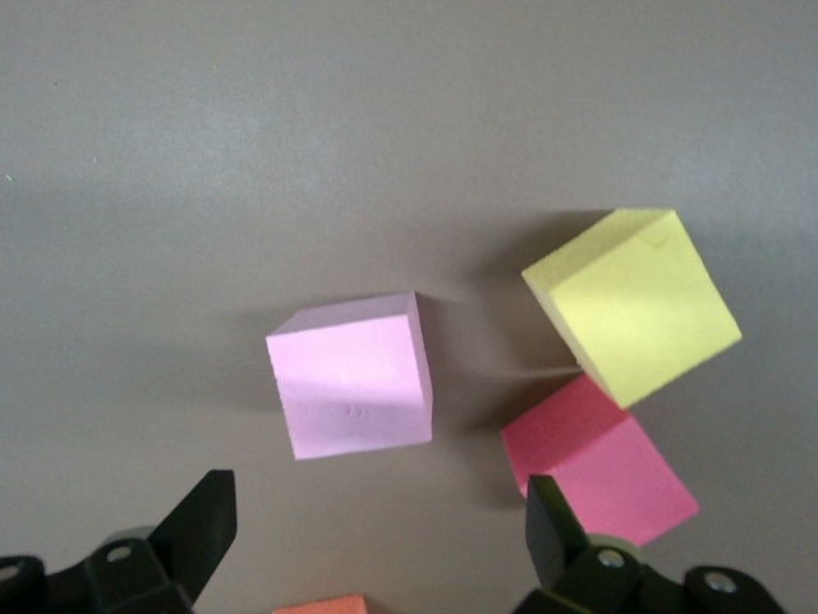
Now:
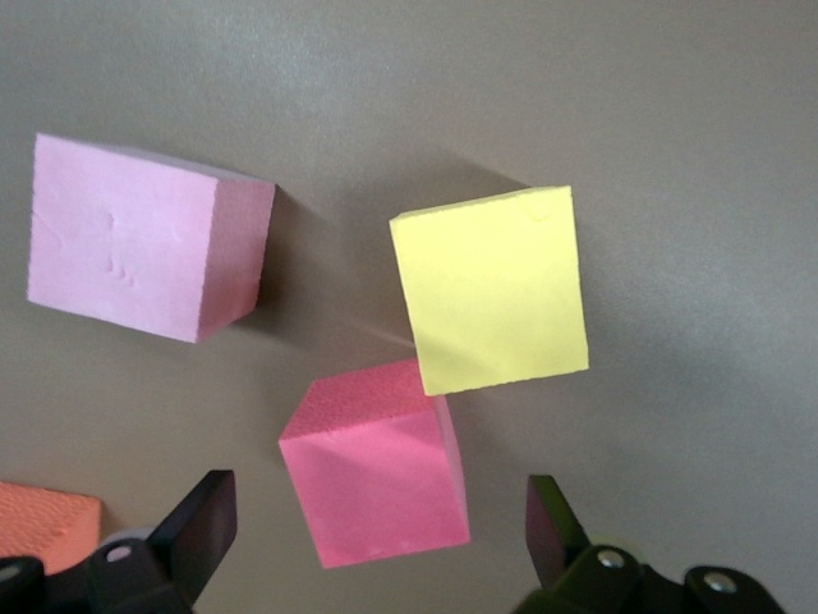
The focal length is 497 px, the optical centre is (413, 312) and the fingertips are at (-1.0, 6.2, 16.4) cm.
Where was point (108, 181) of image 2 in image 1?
[327, 349]
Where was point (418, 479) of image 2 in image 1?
[640, 475]
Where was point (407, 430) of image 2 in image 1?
[617, 440]
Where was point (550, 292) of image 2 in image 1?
[689, 292]
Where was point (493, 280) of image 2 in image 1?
[642, 302]
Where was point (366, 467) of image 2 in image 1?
[596, 481]
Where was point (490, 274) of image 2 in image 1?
[637, 299]
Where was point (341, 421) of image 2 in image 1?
[560, 452]
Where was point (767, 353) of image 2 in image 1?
out of view
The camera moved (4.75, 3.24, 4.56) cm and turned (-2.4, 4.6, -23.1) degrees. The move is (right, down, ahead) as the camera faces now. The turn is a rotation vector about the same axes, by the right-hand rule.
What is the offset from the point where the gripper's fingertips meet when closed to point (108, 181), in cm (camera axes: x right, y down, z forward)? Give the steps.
Match in image 1: (327, 349)
Lens distortion: small
With the camera's turn undone = (327, 349) rotated by (2.4, -4.6, 23.1) degrees = (283, 284)
Shift in x = 283 − 108 = 175 px
Pixels from centre = 283 − 413 = -130 px
Depth = (focal length × move right − pixels from centre × move ahead) / shift = (497 × 4.75 − (-130) × 4.56) / 175 = (2360.75 − (-592.8)) / 175 = 2953.55 / 175 = 16.9 cm
Right of the camera = (x − centre x) × depth / focal length = (108 − 413) × 16.9 / 497 = -10.4 cm
Down from the camera = (y − centre y) × depth / focal length = (181 − 312) × 16.9 / 497 = -4.5 cm
Offset = (right, down, depth) − fingertips = (-10.4, -4.5, 16.9) − (-1.0, 6.2, 16.4) = (-9.4, -10.7, 0.5) cm
Would closing now pinch that exact spot? no
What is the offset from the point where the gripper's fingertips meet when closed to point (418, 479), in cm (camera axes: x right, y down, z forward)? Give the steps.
Match in image 1: (640, 475)
Lens distortion: small
With the camera's turn undone = (640, 475) rotated by (2.4, -4.6, 23.1) degrees = (518, 513)
Shift in x = 518 − 418 = 100 px
Pixels from centre = 518 − 413 = 105 px
Depth = (focal length × move right − pixels from centre × move ahead) / shift = (497 × 4.75 − 105 × 4.56) / 100 = (2360.75 − 478.8) / 100 = 1881.95 / 100 = 18.8 cm
Right of the camera = (x − centre x) × depth / focal length = (418 − 413) × 18.8 / 497 = 0.2 cm
Down from the camera = (y − centre y) × depth / focal length = (479 − 312) × 18.8 / 497 = 6.3 cm
Offset = (right, down, depth) − fingertips = (0.2, 6.3, 18.8) − (-1.0, 6.2, 16.4) = (1.2, 0.1, 2.4) cm
Would closing now pinch that exact spot? no
